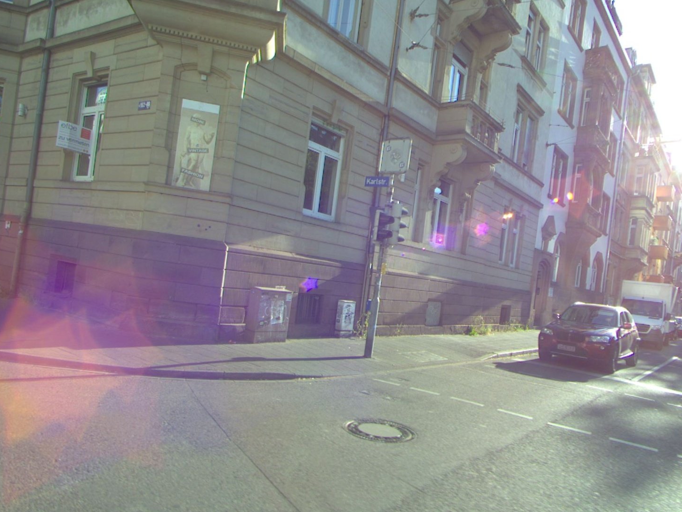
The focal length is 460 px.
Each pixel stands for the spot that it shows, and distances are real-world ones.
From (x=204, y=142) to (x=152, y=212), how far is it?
149cm

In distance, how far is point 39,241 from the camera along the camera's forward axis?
10107mm

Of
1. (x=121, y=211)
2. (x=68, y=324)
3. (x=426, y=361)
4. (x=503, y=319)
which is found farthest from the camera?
(x=503, y=319)

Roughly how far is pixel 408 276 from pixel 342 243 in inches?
105

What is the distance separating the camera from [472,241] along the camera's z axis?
51.1 feet

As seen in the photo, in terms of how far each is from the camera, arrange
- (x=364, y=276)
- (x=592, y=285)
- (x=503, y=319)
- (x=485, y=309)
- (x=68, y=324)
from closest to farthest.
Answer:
(x=68, y=324)
(x=364, y=276)
(x=485, y=309)
(x=503, y=319)
(x=592, y=285)

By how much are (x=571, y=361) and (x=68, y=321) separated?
12340 mm

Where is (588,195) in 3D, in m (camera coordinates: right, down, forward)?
(12.63, -2.94, 23.31)

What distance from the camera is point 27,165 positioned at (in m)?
10.7

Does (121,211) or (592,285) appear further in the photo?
(592,285)

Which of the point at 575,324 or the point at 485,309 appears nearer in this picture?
the point at 575,324

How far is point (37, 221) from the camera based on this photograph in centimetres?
1021

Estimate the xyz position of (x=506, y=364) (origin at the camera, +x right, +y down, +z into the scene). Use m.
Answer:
(3.96, 2.49, 10.87)

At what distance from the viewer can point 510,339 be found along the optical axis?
1600 cm

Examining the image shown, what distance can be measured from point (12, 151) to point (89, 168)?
2819mm

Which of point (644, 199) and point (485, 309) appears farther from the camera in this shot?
point (644, 199)

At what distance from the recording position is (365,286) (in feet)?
37.4

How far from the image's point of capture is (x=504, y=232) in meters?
21.4

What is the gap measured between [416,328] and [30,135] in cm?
1038

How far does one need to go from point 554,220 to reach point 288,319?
1751 centimetres

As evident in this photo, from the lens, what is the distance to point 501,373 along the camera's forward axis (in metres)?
9.30

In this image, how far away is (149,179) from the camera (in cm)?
817

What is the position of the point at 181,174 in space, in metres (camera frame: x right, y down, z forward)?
(-2.82, -1.39, 8.40)
